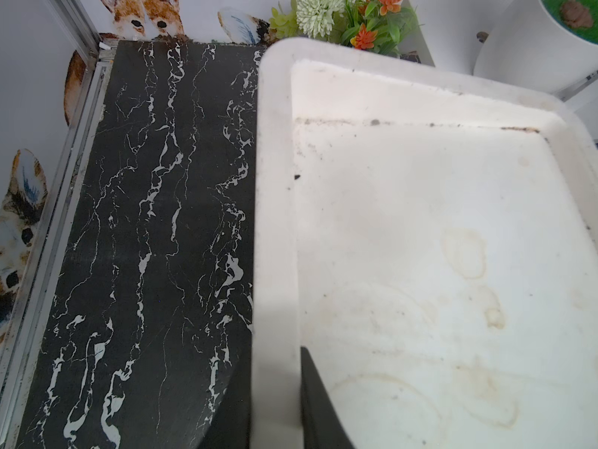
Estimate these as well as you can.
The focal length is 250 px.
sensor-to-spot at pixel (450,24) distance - 32.0 centimetres
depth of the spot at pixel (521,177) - 15.0 centimetres
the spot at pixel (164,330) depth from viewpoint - 31.1 centimetres
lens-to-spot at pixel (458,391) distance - 11.0 centimetres
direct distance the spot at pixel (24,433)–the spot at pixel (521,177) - 50.9 centimetres
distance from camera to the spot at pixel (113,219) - 34.1 centimetres
